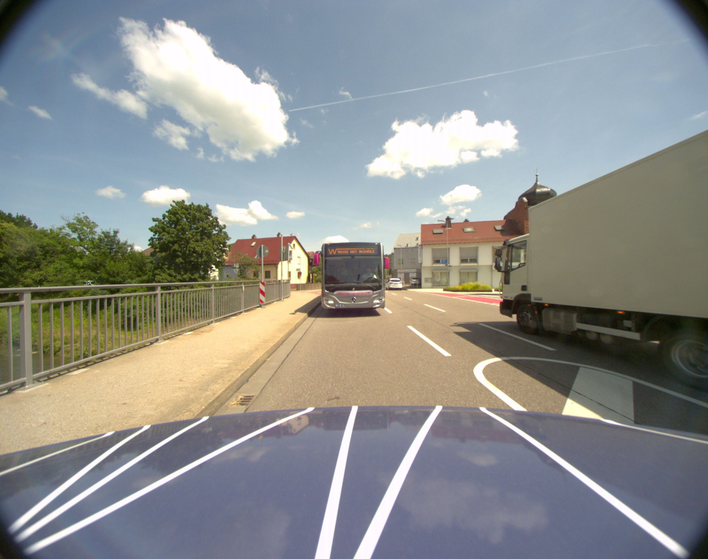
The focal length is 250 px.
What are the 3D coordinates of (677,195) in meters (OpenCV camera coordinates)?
(3.99, -1.08, 3.08)

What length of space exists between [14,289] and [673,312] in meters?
70.7

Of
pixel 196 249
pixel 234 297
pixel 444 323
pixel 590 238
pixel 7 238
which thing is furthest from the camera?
pixel 7 238

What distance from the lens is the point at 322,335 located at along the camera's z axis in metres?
7.35

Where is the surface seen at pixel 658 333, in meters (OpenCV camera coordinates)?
(4.41, 0.75, 3.62)

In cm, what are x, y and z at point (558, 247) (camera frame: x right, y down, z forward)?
(402, -68, 491)

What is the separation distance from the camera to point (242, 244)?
4548cm

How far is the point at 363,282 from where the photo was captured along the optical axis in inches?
422

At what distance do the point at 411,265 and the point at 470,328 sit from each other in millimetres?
49534

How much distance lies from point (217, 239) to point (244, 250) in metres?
14.2

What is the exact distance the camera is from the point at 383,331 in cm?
764

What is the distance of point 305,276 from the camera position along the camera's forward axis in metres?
46.7

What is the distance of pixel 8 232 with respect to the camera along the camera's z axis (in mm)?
40256

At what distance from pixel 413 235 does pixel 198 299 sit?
56.6 metres

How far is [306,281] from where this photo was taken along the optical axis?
4703 cm

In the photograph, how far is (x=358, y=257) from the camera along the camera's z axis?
392 inches

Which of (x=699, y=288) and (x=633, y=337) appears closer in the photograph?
(x=699, y=288)

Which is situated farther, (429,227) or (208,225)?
(429,227)

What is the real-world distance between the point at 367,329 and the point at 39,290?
6348 centimetres

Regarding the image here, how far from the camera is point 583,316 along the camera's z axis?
438cm

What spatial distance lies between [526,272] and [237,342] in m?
7.40

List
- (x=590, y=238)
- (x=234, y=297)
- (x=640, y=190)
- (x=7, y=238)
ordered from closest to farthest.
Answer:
(x=640, y=190), (x=590, y=238), (x=234, y=297), (x=7, y=238)
